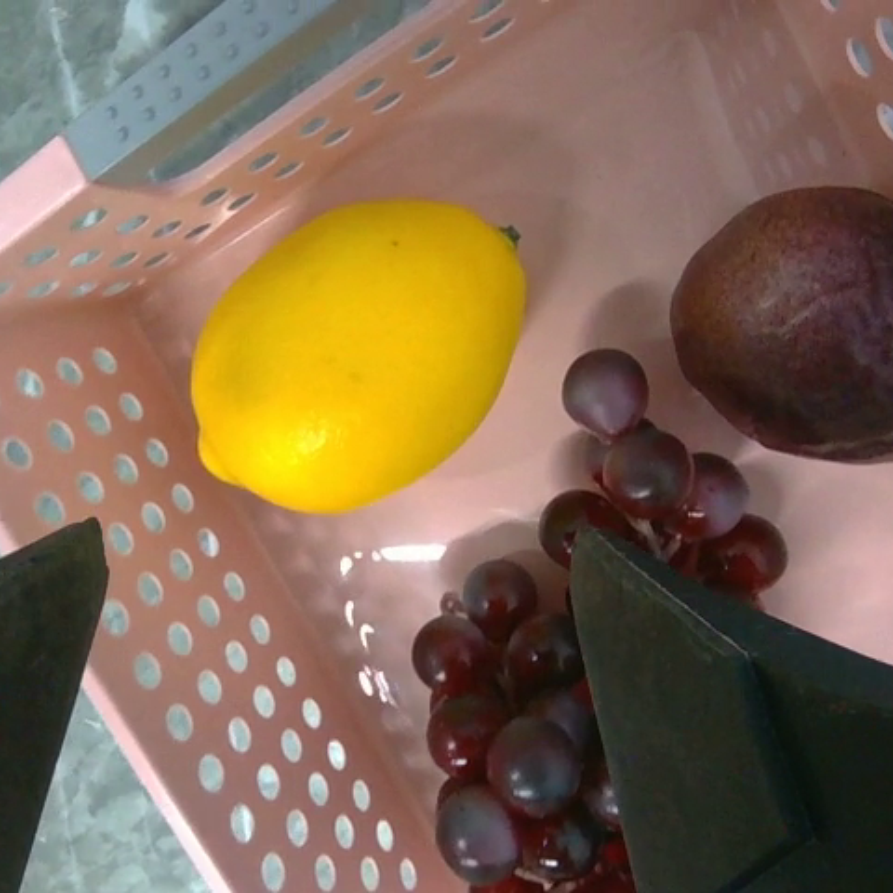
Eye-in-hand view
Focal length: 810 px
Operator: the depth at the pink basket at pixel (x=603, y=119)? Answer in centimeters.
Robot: about 19.9cm
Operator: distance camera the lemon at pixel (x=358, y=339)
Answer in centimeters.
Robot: about 16.7cm
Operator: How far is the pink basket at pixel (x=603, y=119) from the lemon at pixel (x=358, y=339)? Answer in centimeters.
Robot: about 9.0cm
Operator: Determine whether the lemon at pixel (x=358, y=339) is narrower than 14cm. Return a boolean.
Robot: true
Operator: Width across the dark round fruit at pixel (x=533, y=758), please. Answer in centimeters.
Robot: about 2.0cm
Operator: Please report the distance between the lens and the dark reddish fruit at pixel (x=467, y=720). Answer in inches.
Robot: about 7.5in
